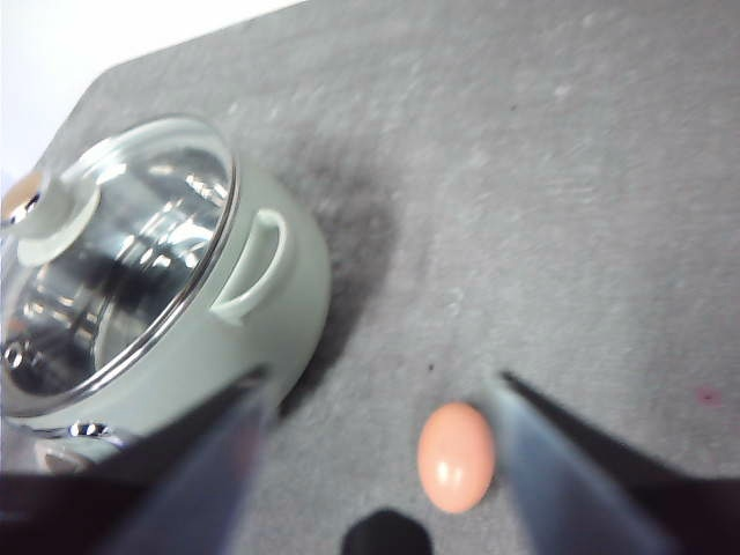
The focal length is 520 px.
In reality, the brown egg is 42 millimeters wide.
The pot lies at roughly 442 millimeters from the camera.
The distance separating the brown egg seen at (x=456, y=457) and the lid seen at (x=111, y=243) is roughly 320 millimeters.
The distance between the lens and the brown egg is 282 millimeters.
